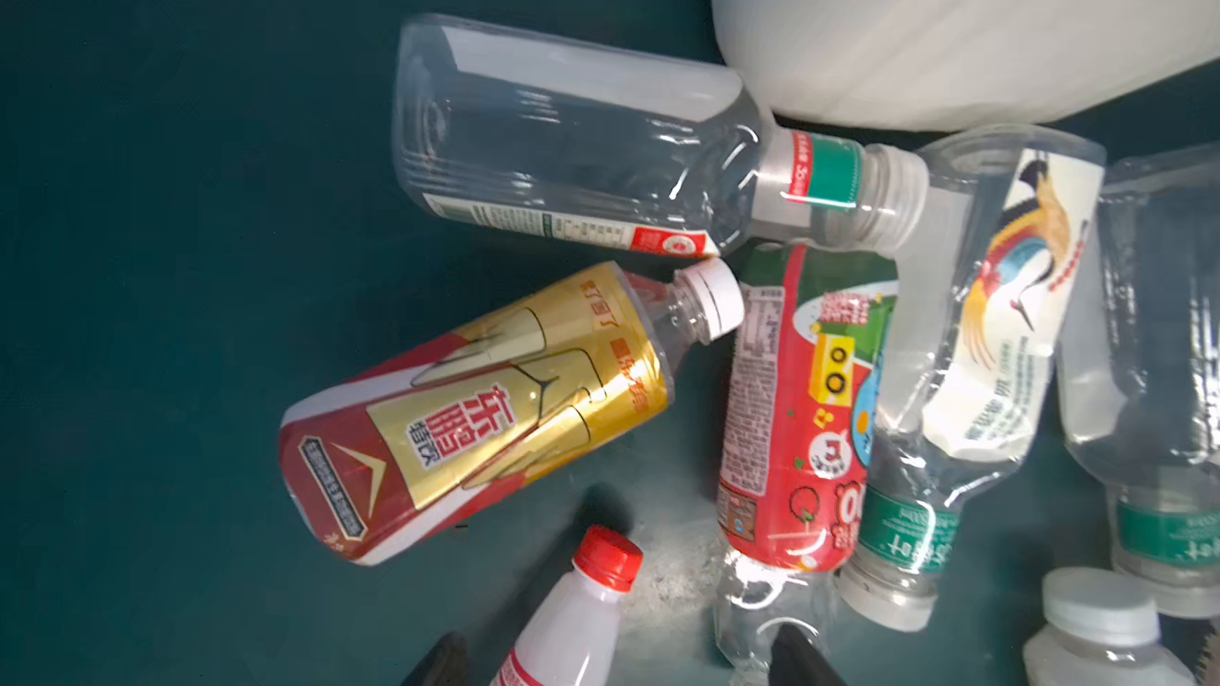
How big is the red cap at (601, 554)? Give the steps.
True span ~ 2.8 cm
Opposite edges: (580, 544), (637, 572)
Apparent span = sqrt((637 - 580)**2 + (572 - 544)**2) = 64 px
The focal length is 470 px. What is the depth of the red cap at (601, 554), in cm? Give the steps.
Distance = focal length * true span / apparent span = 470 * 2.8 / 64 = 20.6 cm
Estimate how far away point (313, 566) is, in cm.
23.5
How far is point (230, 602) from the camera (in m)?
0.234
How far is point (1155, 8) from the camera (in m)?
0.119
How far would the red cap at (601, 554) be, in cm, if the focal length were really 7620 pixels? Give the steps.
Distance = focal length * true span / apparent span = 7620 * 2.8 / 64 = 333.4 cm
